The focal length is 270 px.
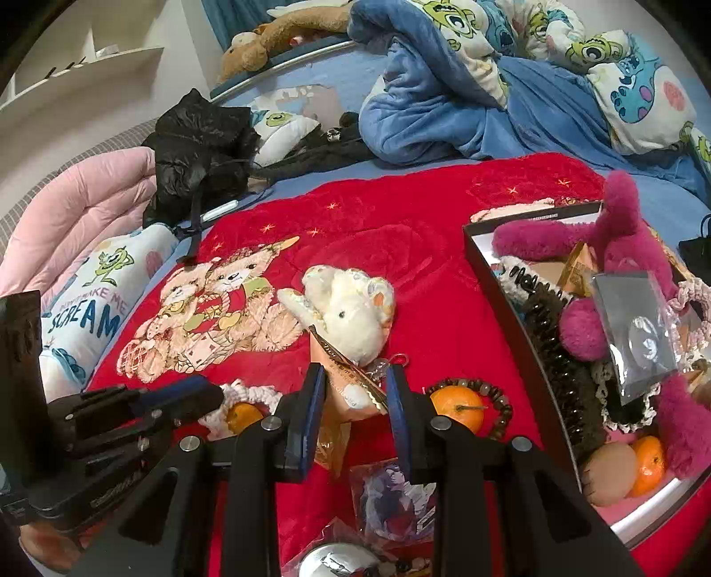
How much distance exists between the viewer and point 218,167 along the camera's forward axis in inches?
29.03

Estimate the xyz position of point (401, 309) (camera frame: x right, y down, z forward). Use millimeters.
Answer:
(46, 8, 264)

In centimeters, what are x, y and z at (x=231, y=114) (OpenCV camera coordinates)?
(-52.9, -80.8, 89.0)

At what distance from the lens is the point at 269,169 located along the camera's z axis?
0.862 metres

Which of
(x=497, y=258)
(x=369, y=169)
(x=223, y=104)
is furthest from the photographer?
(x=223, y=104)

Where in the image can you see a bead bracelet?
(500, 400)

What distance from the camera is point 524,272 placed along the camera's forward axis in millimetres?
187

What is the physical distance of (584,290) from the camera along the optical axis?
16.4cm

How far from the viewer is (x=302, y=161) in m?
0.825

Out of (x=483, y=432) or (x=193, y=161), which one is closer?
(x=483, y=432)

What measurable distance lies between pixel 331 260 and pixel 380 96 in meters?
0.556

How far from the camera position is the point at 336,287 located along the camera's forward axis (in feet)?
0.777

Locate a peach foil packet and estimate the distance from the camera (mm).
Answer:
[345, 384], 125 mm

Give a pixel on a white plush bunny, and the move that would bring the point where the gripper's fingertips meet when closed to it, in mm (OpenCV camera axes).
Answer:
(347, 311), offset (-6, -29, 81)

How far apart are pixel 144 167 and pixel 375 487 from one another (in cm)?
119.9

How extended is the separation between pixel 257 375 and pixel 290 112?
1.209 meters

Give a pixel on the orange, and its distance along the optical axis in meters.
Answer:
(242, 417), 0.184 meters

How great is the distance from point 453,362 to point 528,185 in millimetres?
370

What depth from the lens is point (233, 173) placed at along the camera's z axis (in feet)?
2.562

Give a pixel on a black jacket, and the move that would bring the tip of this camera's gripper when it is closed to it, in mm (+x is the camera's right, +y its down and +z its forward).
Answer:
(200,138), offset (-574, -645, 639)

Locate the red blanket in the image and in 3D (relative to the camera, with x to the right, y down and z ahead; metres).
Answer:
(400, 249), at (0.059, -0.066, 0.340)

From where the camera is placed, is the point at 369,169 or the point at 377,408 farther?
the point at 369,169

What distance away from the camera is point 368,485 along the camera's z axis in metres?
0.145
